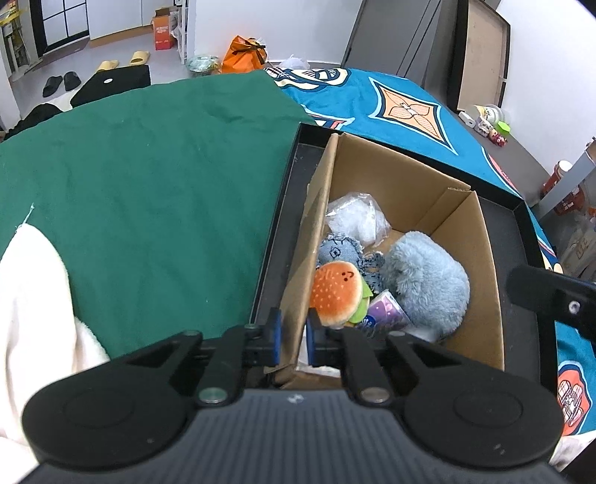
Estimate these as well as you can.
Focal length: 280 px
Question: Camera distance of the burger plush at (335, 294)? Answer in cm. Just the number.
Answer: 18.2

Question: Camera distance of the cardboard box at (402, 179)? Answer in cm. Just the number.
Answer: 23.6

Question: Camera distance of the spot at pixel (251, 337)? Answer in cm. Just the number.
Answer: 9.9

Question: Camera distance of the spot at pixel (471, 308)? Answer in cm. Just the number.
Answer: 18.5

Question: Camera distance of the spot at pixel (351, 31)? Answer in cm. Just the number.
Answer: 120.9

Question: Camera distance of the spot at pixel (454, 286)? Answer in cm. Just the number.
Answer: 17.8

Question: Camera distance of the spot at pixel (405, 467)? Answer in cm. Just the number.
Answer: 3.6

